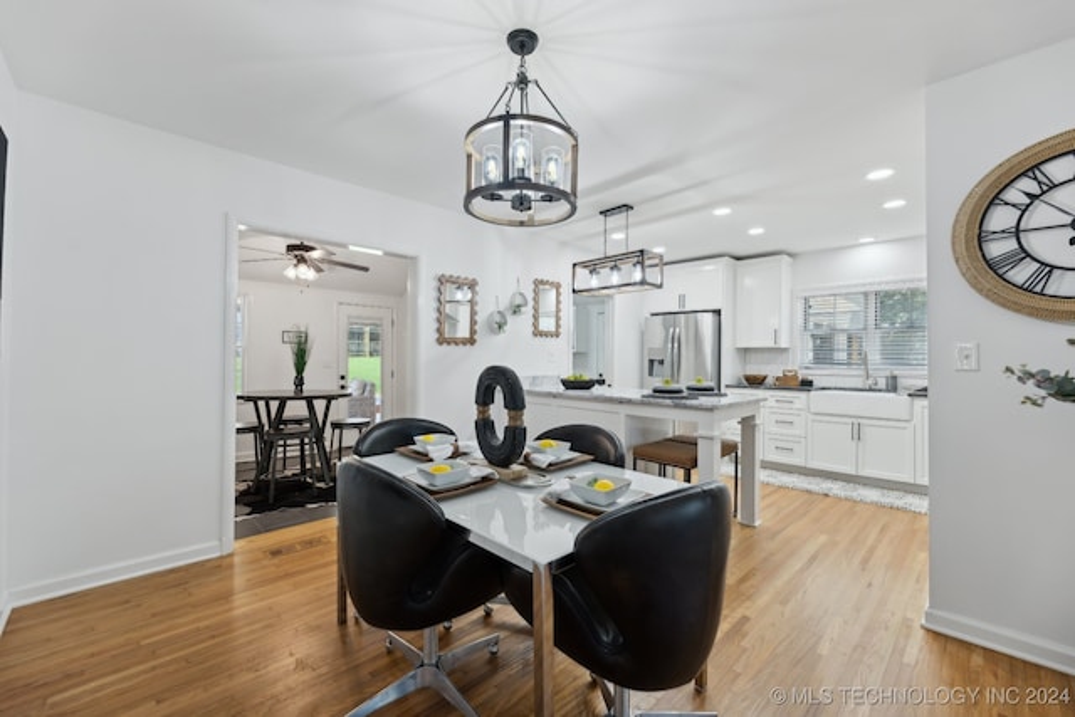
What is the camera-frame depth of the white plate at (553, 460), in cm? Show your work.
Opposite edges: (526, 460), (589, 459)
Real size across the line of sight ≈ 26.8 cm
Size in the image = √((589 - 526)² + (460 - 459)²) = 63 px
Focal length ≈ 470 px
Depth = focal length · real size / size in the image = 470 · 26.8 / 63 = 199.9 cm
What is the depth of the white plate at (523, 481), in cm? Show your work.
Opposite edges: (499, 480), (552, 480)
Real size across the line of sight ≈ 20.1 cm
Size in the image = 552 - 499 = 53 px
Depth = focal length · real size / size in the image = 470 · 20.1 / 53 = 178.2 cm
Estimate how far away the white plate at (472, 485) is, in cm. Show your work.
Opposite edges: (406, 480), (496, 475)
Real size across the line of sight ≈ 32.7 cm
Size in the image = √((496 - 406)² + (480 - 475)²) = 90 px
Depth = focal length · real size / size in the image = 470 · 32.7 / 90 = 170.8 cm
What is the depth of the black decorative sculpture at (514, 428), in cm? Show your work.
Opposite edges: (500, 365), (500, 468)
Real size across the line of sight ≈ 39.9 cm
Size in the image = 468 - 365 = 103 px
Depth = focal length · real size / size in the image = 470 · 39.9 / 103 = 182.1 cm
